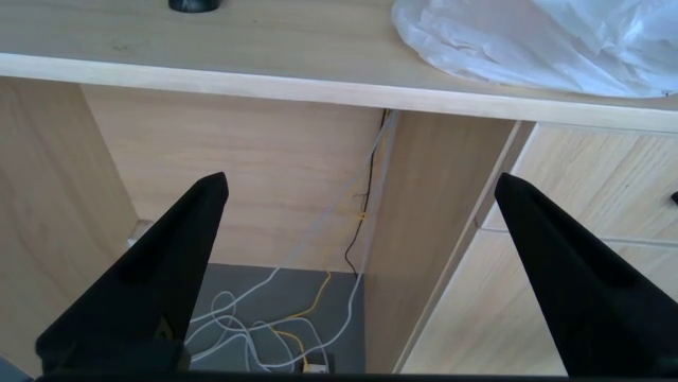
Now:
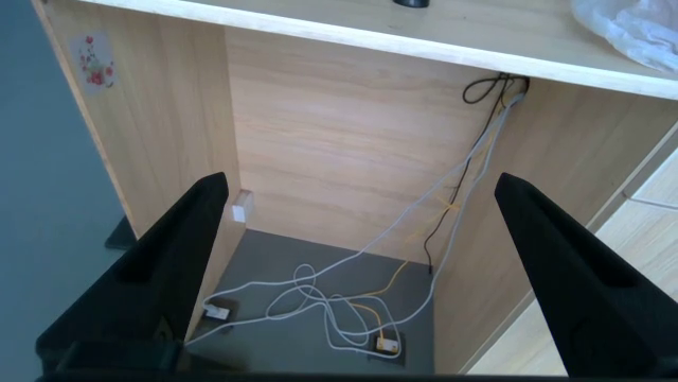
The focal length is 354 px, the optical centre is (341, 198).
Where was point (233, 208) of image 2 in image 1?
[129, 242]
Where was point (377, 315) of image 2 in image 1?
[300, 341]
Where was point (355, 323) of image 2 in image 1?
[279, 352]
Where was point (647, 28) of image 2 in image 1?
[447, 31]
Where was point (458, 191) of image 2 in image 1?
[368, 198]
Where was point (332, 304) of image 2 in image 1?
[253, 333]
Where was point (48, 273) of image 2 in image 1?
out of view
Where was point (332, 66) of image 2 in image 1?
hidden
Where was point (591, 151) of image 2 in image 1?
[451, 166]
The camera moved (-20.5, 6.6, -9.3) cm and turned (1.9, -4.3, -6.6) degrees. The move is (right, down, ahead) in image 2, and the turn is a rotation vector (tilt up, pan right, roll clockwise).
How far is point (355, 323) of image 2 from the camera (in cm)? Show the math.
Same point in image 1: (279, 352)
Lens distortion: small
Without the rotation = (279, 352) rotated by (-1.9, 4.3, 6.6) degrees = (287, 357)
Disparity in x = 287 − 355 = -68 px
Pixels from centre = 287 − 341 = -54 px
Depth = (focal length × move right − pixels from centre × move ahead) / disparity = (354 × (-20.5) − (-54) × (-9.3)) / (-68) = (-7257 − 502.2) / (-68) = -7759.2 / (-68) = 114.1 cm
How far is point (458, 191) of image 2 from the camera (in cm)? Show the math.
Same point in image 1: (368, 198)
Lens distortion: small
Without the rotation = (368, 198) rotated by (-1.9, 4.3, 6.6) degrees = (394, 214)
Disparity in x = 394 − 458 = -64 px
Pixels from centre = 394 − 341 = 53 px
Depth = (focal length × move right − pixels from centre × move ahead) / disparity = (354 × (-20.5) − 53 × (-9.3)) / (-64) = (-7257 − (-492.9)) / (-64) = -6764.1 / (-64) = 105.7 cm
